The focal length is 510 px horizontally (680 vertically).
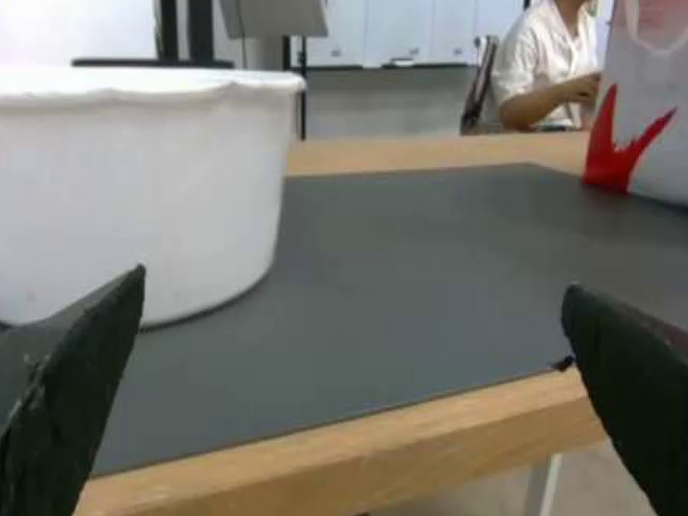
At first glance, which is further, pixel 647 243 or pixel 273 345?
pixel 647 243

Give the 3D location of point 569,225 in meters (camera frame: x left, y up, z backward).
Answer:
(-0.209, 0.022, -0.484)

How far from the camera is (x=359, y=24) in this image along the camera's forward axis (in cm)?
291.4

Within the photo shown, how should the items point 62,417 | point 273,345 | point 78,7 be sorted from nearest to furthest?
point 62,417 < point 273,345 < point 78,7

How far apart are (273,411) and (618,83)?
0.48 metres

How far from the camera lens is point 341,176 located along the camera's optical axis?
616 mm

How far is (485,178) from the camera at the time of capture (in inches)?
25.16

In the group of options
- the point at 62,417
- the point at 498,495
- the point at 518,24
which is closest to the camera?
the point at 62,417

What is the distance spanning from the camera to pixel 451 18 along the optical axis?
10.329ft

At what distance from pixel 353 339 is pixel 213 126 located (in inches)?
4.41

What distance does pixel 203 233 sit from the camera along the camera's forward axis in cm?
26.5

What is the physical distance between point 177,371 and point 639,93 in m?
0.49

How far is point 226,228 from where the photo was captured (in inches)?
10.88

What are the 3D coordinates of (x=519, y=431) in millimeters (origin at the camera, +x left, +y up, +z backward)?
(-85, -64, -246)

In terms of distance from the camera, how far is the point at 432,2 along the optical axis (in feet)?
10.10

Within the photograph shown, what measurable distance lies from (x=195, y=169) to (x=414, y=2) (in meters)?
3.03

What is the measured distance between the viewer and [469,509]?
4.351ft

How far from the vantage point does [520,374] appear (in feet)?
0.86

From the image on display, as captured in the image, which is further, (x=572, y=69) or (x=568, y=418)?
(x=572, y=69)

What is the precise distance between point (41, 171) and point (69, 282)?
43mm

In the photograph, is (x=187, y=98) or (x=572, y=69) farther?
(x=572, y=69)

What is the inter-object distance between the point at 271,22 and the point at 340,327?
1.80 meters

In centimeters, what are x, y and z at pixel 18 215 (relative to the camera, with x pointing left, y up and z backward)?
(15.1, 1.5, -22.4)
